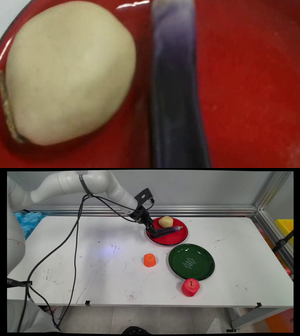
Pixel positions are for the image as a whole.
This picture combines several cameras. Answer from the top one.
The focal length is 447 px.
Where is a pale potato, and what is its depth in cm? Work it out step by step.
Position in the image: (70, 70)
Endpoints: (50, 8), (84, 135)
Size in pixels = sqrt((84 - 50)^2 + (135 - 8)^2) = 131 px
Real size: about 7.7 cm
Distance = focal length * real size / size in pixels = 447 * 7.7 / 131 = 26.3 cm
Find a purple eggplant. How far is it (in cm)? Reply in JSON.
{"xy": [181, 148], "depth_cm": 24.4}
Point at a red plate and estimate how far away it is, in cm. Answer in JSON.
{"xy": [280, 104], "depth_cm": 29.3}
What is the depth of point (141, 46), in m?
0.314
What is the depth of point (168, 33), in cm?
27.4
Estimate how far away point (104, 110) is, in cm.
26.8
